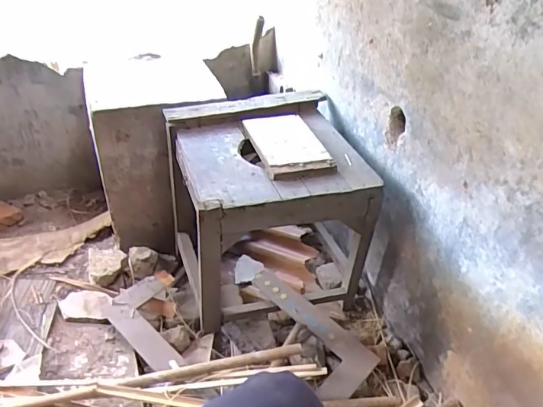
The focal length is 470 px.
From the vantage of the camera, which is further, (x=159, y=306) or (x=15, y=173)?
(x=15, y=173)

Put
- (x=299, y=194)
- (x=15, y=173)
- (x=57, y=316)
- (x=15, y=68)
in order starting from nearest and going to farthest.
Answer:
(x=299, y=194) < (x=57, y=316) < (x=15, y=68) < (x=15, y=173)

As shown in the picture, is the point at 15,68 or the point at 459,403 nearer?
the point at 459,403

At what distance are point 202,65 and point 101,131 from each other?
482 millimetres

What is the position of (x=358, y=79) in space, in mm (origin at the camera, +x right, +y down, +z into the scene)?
(217, -308, 1163)

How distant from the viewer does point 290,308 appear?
3.910 ft

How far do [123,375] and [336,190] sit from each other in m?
0.636

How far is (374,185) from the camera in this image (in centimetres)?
101.4

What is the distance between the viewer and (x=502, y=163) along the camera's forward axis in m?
0.794

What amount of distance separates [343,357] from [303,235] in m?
0.428

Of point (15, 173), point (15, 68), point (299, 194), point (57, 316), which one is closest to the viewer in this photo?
point (299, 194)

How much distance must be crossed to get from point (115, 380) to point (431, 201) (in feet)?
2.547

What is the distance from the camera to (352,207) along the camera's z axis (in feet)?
3.329

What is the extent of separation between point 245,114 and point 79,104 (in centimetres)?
59.1

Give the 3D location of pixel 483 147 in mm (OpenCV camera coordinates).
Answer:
(374, -99, 824)

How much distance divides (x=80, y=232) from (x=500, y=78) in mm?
1209

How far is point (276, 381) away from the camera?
1.702 feet

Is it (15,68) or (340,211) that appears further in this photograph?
(15,68)

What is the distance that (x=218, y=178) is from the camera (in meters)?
1.031

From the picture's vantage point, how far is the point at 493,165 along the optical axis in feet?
2.672

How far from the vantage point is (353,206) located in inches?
39.90

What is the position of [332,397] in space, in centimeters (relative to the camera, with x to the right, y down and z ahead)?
(13.9, 43.8, 105.7)

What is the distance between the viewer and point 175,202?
1318 mm
